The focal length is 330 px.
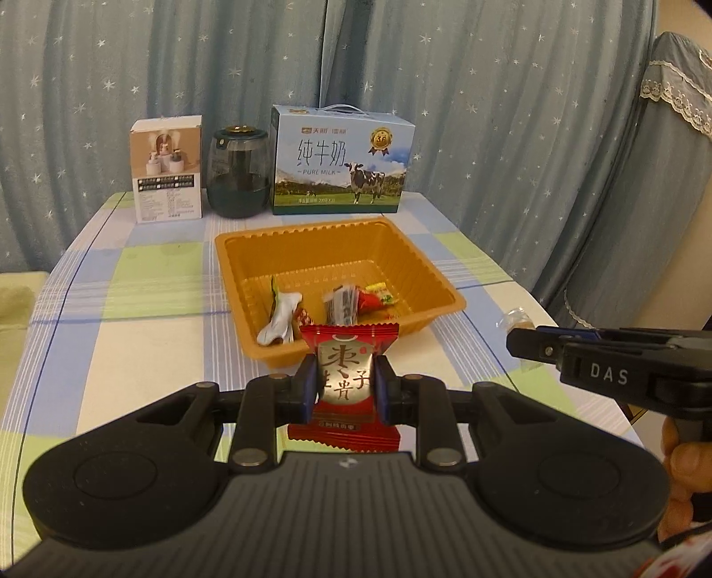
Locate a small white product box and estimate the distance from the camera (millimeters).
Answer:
(167,169), 504 millimeters

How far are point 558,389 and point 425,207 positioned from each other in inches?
20.97

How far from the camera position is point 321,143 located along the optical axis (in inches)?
22.63

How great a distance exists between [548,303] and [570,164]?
722 millimetres

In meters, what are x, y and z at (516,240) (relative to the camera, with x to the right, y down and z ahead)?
(0.666, -0.162, 1.186)

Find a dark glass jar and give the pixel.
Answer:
(239,171)

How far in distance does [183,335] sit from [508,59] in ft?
3.516

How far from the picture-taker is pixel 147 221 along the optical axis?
54.1cm

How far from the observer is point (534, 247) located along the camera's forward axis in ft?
3.833

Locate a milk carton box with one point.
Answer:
(341, 162)

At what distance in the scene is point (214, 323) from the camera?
38.8 cm

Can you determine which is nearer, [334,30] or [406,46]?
[334,30]

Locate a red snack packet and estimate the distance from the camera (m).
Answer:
(349, 356), 0.144 m

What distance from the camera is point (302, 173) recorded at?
59.9cm

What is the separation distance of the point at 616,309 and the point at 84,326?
162.6cm

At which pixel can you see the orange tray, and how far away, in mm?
(441, 276), 433 mm

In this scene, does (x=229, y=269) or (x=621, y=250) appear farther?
(x=621, y=250)

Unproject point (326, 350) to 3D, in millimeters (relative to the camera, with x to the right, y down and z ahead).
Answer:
(-9, 31, 148)

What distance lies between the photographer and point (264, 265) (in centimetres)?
46.0

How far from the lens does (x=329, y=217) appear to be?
0.657 m

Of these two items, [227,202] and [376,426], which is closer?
[376,426]

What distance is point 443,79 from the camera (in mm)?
735
